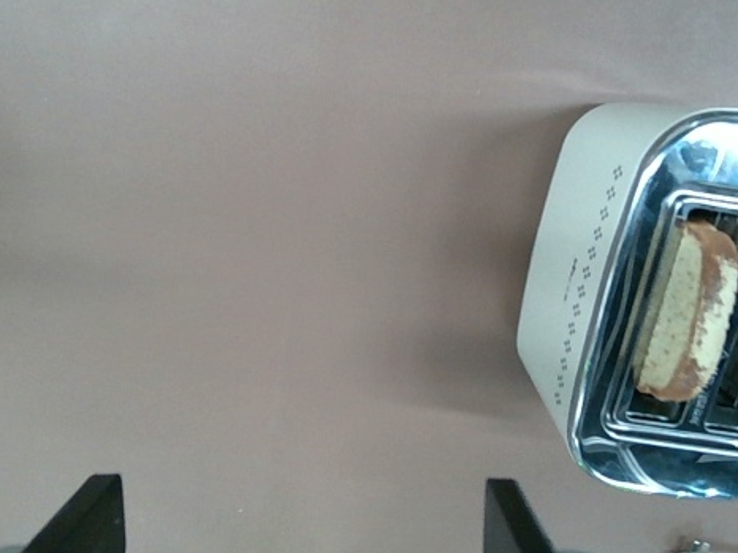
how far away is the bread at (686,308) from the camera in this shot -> Roughly 0.358 m.
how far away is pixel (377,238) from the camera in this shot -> Roughly 0.541 m.
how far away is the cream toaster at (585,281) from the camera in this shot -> Roughly 0.404 m.
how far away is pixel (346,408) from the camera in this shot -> Roughly 0.589 m.
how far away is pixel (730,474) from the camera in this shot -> Roughly 0.409 m.
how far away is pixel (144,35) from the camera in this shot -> Roughly 0.492 m.
